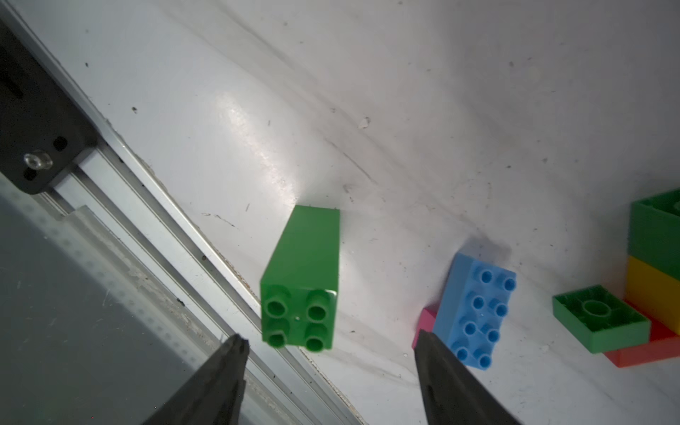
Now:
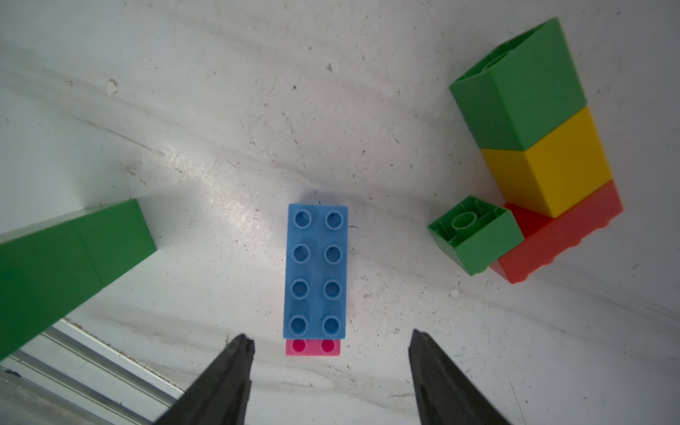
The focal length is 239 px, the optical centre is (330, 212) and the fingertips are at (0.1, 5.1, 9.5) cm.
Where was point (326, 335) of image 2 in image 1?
[480, 367]
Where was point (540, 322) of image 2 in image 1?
[597, 387]
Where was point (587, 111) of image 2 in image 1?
out of view
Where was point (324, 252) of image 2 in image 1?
[495, 306]
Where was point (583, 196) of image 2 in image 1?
out of view
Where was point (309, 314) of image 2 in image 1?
[469, 348]
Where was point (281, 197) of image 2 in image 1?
[453, 243]
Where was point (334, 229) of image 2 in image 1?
[507, 291]
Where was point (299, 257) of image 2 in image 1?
[476, 305]
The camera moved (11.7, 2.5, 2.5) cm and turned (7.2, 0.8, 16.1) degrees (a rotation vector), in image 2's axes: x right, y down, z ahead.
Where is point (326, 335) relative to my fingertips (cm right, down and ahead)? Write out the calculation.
Match in image 1: (480, 367)
Lens distortion: small
Corrected for the turn = (480, 367) rotated by (-7.2, -0.8, -16.1) degrees = (532, 358)
Parallax in x = 532 − 326 = 206 px
Pixels from centre = 532 − 330 = 202 px
Depth = (focal length × move right − pixels from centre × move ahead) / parallax = (239 × 11.7 − 202 × 2.5) / 206 = (2796.3 − 505) / 206 = 2291.3 / 206 = 11.1 cm
Right of the camera ≈ -0.2 cm
Down from the camera ≈ 5.4 cm
From the fingertips = (right, down, depth) − fingertips = (-0.2, 5.4, 11.1) − (0.1, 5.1, 9.5) = (-0.3, 0.3, 1.6) cm
Between the fingers? maybe
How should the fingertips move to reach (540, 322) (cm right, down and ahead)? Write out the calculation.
Match in image 1: (597, 387)
Lens distortion: small
Corrected for the turn = (597, 387) rotated by (-7.2, -0.8, -16.1) degrees = (656, 343)
Parallax in x = 656 − 540 = 116 px
Pixels from centre = 656 − 330 = 326 px
Depth = (focal length × move right − pixels from centre × move ahead) / parallax = (239 × 11.7 − 326 × 2.5) / 116 = (2796.3 − 815) / 116 = 1981.3 / 116 = 17.1 cm
Right of the camera ≈ 15.1 cm
Down from the camera ≈ 7.4 cm
From the fingertips = (right, down, depth) − fingertips = (15.1, 7.4, 17.1) − (0.1, 5.1, 9.5) = (15.0, 2.3, 7.6) cm
Between the fingers? no
